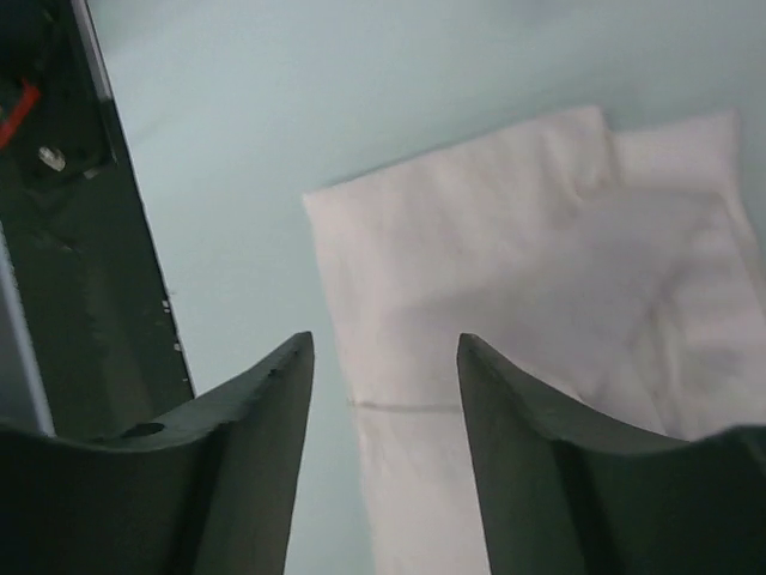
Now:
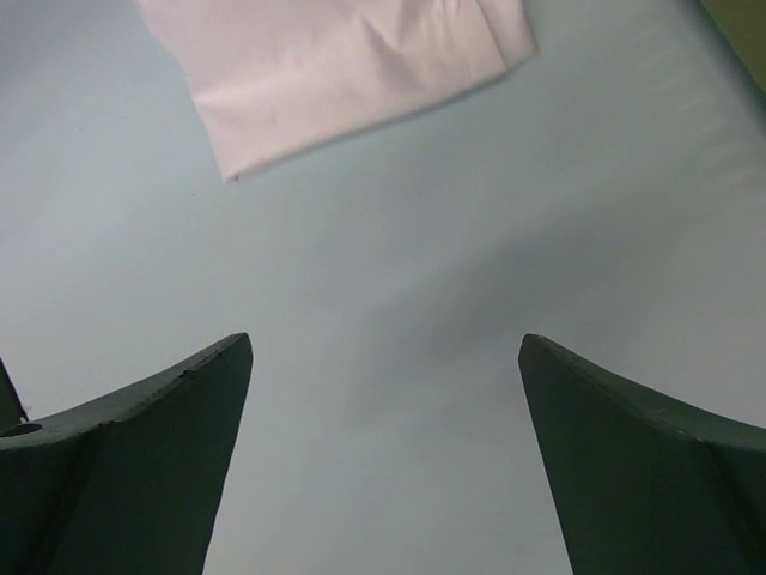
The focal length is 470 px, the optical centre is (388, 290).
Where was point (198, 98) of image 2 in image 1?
out of view
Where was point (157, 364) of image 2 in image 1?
[308, 277]
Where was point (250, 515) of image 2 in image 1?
[378, 455]
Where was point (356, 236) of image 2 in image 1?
[566, 179]
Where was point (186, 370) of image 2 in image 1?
on the gripper
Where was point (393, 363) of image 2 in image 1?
[576, 334]
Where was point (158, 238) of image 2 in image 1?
[334, 139]
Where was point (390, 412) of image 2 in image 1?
[560, 387]
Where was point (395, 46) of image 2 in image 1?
out of view
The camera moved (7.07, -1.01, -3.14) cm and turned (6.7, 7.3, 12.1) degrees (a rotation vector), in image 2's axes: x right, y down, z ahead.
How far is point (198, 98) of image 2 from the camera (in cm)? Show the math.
Same point in image 1: out of view, so can't triangulate
Depth ≈ 30.9 cm
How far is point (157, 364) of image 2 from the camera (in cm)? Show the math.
Same point in image 1: (308, 277)
Lens distortion: small
Without the rotation = (308, 277) rotated by (-6.7, -7.3, -12.1) degrees = (249, 356)
Shift in x = 249 - 157 = 92 px
Pixels from centre = 249 - 388 = -139 px
Depth = (focal length * move right - pixels from centre * move ahead) / shift = (470 * 7.07 - (-139) * (-3.14)) / 92 = (3322.9 - 436.46) / 92 = 2886.44 / 92 = 31.4 cm
